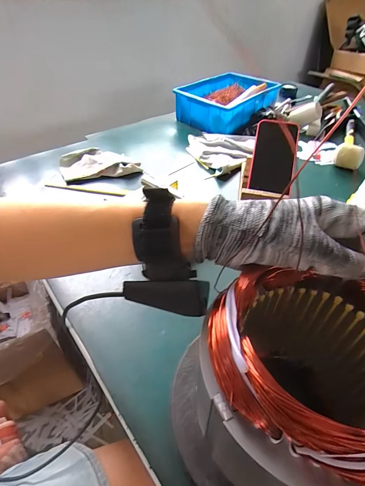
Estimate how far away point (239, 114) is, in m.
0.842
